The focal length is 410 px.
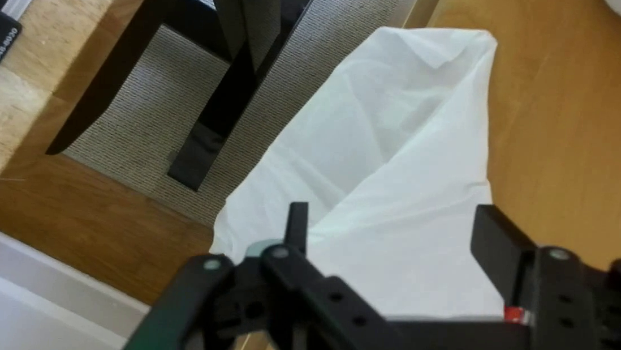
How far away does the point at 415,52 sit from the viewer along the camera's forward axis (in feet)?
0.73

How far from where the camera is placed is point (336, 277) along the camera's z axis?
10.2cm

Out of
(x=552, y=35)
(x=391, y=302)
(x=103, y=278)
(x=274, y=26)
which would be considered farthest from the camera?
(x=103, y=278)

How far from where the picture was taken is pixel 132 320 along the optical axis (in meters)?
0.87

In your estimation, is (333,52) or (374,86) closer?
(374,86)

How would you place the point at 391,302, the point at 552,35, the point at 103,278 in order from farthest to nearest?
the point at 103,278 > the point at 552,35 > the point at 391,302

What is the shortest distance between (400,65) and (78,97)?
203 mm

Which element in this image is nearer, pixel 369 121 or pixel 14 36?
pixel 369 121

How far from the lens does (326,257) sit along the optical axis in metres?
0.20

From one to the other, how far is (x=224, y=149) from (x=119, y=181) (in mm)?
249

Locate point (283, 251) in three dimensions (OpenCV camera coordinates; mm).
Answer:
(-8, 22, 120)

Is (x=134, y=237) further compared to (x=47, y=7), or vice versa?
(x=134, y=237)

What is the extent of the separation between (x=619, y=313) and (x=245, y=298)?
102 millimetres

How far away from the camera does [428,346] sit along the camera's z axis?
8.5 centimetres

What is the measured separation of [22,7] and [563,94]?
1.020 ft

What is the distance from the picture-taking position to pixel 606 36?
0.24 meters

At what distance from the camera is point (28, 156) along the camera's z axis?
254mm

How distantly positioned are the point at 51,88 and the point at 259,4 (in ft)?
1.35

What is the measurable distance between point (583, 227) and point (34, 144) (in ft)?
1.07

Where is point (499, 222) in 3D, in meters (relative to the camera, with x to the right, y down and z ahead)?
(0.066, 0.017, 0.144)

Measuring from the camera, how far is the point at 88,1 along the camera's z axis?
24.7 centimetres

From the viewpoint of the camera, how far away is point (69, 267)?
0.94 m

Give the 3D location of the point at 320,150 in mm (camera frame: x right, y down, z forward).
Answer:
(5, -13, 217)
